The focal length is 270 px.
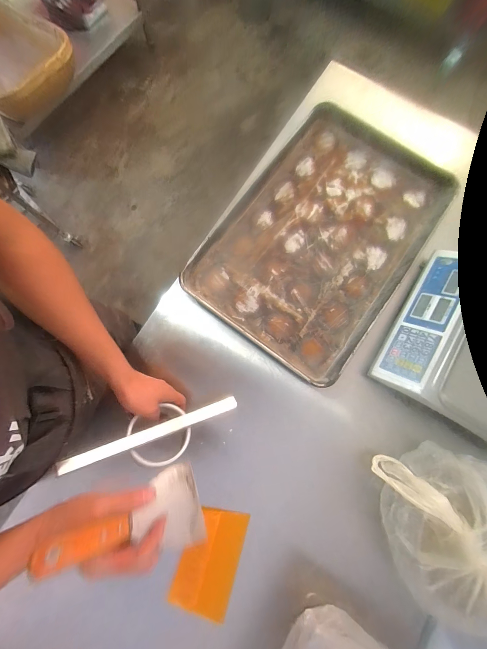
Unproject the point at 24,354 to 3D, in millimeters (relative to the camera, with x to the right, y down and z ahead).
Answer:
(-271, 37, 330)

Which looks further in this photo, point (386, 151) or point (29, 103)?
point (29, 103)

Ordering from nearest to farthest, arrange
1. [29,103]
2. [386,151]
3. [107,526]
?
[107,526] < [386,151] < [29,103]

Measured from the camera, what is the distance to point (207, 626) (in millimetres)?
570

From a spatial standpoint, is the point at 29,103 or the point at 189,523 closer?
the point at 189,523

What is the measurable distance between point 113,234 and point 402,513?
173.0cm

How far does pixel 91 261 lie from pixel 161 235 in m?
0.43

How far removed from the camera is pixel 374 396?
1.965 feet

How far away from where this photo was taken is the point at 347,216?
0.66m

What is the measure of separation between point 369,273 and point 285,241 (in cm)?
21.4

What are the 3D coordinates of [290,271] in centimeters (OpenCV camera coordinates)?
(11.1, -12.6, 63.2)

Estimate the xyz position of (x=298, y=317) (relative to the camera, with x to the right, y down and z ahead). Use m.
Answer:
(0.126, -0.017, 0.610)

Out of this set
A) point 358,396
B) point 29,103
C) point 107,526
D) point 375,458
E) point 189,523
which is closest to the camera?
point 107,526

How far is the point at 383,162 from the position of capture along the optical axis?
2.256 feet

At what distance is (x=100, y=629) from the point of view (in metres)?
0.61

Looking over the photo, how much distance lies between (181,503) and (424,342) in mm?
527

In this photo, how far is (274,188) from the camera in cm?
67.1

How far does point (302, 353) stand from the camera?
596mm

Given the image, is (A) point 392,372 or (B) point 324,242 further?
(B) point 324,242

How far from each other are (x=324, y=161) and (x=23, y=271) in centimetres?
68.9

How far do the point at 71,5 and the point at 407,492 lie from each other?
8.628 feet

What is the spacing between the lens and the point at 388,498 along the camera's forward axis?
1.786ft

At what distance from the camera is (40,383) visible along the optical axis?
0.34 meters
